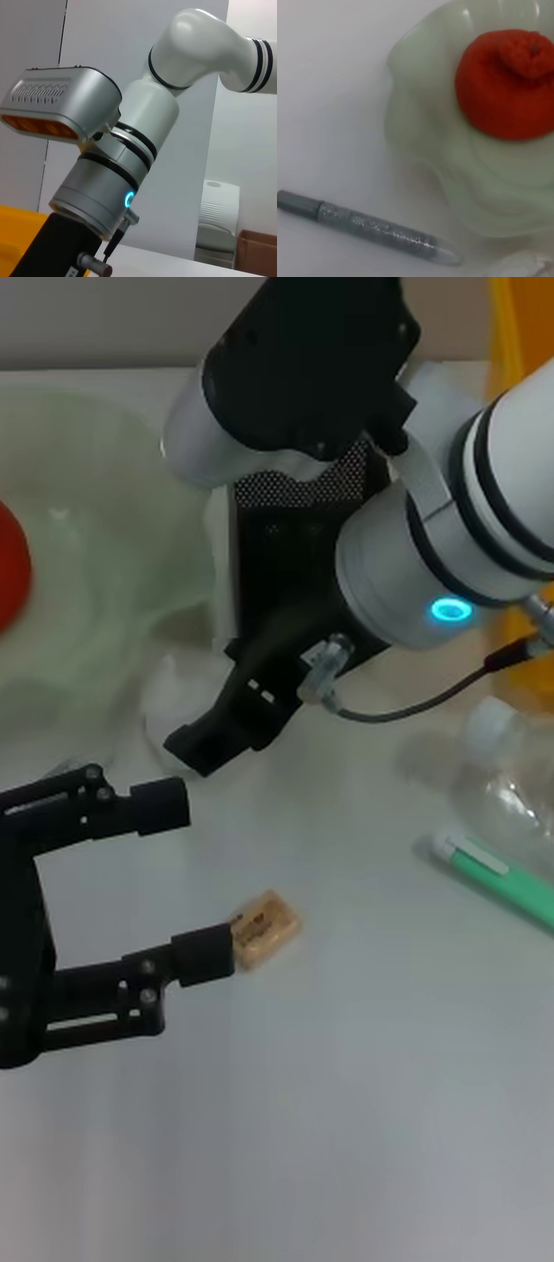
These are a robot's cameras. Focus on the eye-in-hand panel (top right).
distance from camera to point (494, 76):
0.26m
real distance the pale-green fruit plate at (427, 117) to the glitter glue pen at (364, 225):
0.09m
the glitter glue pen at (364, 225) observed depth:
0.25m
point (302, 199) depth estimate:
0.26m
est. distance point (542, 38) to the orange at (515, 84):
0.03m
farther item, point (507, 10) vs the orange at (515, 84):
point (507, 10)
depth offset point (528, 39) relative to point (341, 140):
-0.05m
